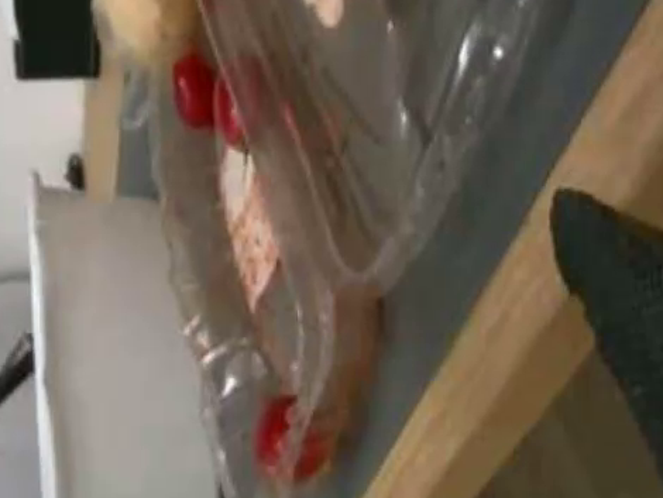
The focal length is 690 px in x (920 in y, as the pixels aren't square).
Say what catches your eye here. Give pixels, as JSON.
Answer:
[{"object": "tray", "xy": [380, 24]}]

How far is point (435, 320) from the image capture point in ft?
0.650

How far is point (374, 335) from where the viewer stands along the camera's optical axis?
0.733 feet

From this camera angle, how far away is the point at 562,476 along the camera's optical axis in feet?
4.069

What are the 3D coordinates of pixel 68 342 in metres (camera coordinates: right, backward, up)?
(-0.129, -0.324, -0.034)

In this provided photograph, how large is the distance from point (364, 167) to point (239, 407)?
0.098m

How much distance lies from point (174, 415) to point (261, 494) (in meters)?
0.112

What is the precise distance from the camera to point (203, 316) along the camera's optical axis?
0.286 meters

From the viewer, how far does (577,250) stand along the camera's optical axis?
0.403ft

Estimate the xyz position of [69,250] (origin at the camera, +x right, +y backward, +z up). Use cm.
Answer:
(-13.9, -34.9, 0.0)

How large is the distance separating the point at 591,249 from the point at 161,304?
283 millimetres

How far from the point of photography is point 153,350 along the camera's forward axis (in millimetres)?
352

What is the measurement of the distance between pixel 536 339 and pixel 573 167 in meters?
0.033

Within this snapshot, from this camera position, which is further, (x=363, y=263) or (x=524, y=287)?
(x=363, y=263)

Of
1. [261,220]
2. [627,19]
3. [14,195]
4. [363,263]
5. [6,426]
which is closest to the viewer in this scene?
[627,19]

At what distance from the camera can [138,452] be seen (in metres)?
0.335

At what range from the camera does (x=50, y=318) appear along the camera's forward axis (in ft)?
1.060

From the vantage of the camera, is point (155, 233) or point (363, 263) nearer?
point (363, 263)
